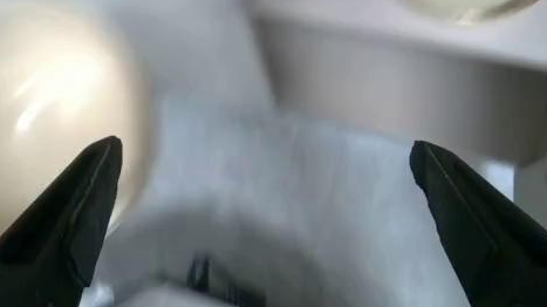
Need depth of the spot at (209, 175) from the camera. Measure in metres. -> 0.78 m
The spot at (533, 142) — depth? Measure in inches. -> 21 in
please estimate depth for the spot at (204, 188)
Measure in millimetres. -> 778 mm
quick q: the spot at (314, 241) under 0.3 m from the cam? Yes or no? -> no
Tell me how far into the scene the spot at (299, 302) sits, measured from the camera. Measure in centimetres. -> 71 cm
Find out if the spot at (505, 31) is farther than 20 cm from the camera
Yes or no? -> yes
